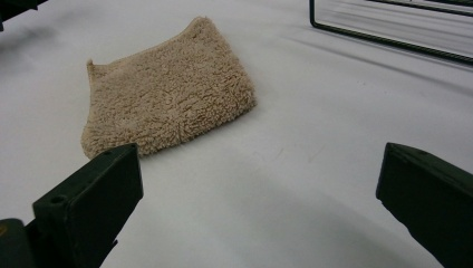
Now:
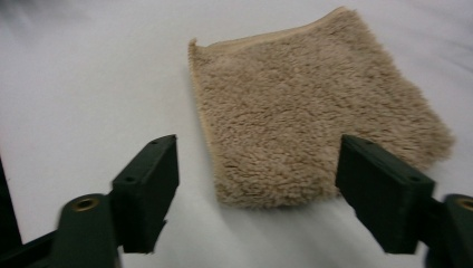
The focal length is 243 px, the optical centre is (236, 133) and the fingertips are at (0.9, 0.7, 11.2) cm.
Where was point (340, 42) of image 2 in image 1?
[198, 41]
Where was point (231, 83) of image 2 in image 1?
[114, 83]
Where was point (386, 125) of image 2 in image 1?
[210, 85]
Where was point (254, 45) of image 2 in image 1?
[138, 56]
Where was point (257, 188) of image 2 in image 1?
[110, 141]
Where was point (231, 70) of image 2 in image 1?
[116, 75]
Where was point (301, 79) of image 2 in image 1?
[164, 71]
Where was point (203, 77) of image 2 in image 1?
[97, 84]
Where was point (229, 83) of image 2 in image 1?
[112, 84]
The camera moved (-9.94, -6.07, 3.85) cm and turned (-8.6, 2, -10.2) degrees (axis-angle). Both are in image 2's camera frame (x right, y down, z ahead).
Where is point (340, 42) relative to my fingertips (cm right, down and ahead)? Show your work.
Match in image 1: (198, 41)
Lens distortion: small
With the camera's turn undone = (198, 41) rotated by (8.6, -2, 10.2) degrees = (208, -11)
Parallax in x = 208 - 340 = -132 px
Pixels from centre = 208 - 236 = -28 px
Depth = (focal length × move right - pixels from centre × move ahead) / parallax = (243 × (-9.94) - (-28) × 3.85) / (-132) = (-2415.42 - (-107.8)) / (-132) = -2307.62 / (-132) = 17.5 cm
Right of the camera = (x - centre x) × depth / focal length = (340 - 236) × 17.5 / 243 = 7.5 cm
Down from the camera = (y - centre y) × depth / focal length = (42 - 133) × 17.5 / 243 = -6.6 cm
From the fingertips = (right, down, depth) - fingertips = (7.5, -6.6, 17.5) - (0.9, 0.7, 11.2) = (6.6, -7.3, 6.3) cm
Between the fingers? no
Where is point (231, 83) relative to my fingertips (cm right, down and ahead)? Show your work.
Match in image 1: (114, 83)
Lens distortion: small
With the camera's turn undone = (114, 83) rotated by (8.6, -2, 10.2) degrees = (112, 19)
Parallax in x = 112 - 231 = -119 px
Pixels from centre = 112 - 236 = -124 px
Depth = (focal length × move right - pixels from centre × move ahead) / parallax = (243 × (-9.94) - (-124) × 3.85) / (-119) = (-2415.42 - (-477.4)) / (-119) = -1938.02 / (-119) = 16.3 cm
Right of the camera = (x - centre x) × depth / focal length = (231 - 236) × 16.3 / 243 = -0.3 cm
Down from the camera = (y - centre y) × depth / focal length = (83 - 133) × 16.3 / 243 = -3.4 cm
From the fingertips = (right, down, depth) - fingertips = (-0.3, -3.4, 16.3) - (0.9, 0.7, 11.2) = (-1.2, -4.1, 5.1) cm
Between the fingers? no
